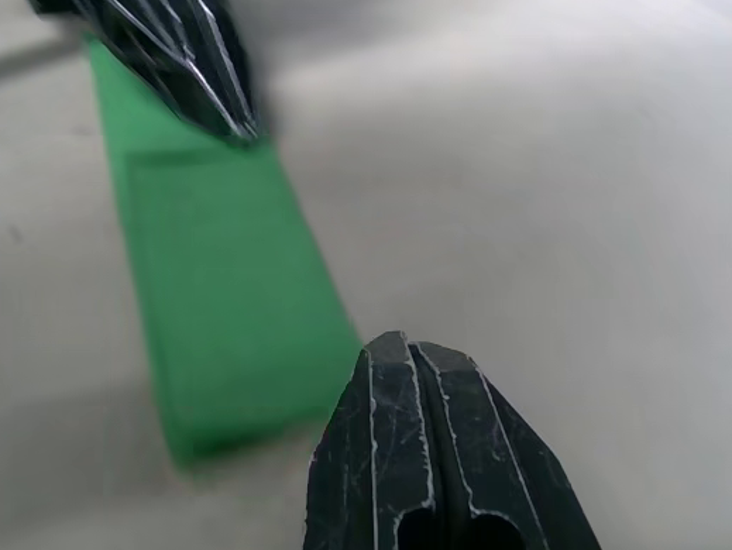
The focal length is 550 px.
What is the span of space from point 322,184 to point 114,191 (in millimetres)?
49

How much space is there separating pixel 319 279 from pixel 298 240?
11 millimetres

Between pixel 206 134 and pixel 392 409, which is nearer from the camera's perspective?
pixel 392 409

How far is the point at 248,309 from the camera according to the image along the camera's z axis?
4.27 inches

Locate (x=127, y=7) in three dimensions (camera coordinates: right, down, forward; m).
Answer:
(-0.056, -0.062, 0.130)

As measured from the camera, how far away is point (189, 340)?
0.10m

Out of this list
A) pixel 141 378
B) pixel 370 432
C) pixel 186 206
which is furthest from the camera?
pixel 186 206

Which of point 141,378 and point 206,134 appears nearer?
point 141,378

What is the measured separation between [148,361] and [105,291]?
21 mm

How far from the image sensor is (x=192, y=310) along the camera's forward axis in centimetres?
10.7

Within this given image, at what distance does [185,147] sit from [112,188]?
2.0cm

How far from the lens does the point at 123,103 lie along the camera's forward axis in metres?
0.15

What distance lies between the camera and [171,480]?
0.08m

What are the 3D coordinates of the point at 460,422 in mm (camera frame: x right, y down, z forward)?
(12, 18, 68)

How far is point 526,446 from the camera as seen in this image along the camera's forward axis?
0.218 ft

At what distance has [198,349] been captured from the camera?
10.1 centimetres

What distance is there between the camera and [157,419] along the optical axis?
91 mm

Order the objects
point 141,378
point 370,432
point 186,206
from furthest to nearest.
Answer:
1. point 186,206
2. point 141,378
3. point 370,432

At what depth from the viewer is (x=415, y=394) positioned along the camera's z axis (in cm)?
7.2

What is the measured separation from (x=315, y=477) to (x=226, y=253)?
2.49 inches

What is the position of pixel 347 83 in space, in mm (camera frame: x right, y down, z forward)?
(-5, -55, 159)

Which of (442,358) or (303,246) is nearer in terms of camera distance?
(442,358)

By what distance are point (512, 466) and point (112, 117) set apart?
13.1cm
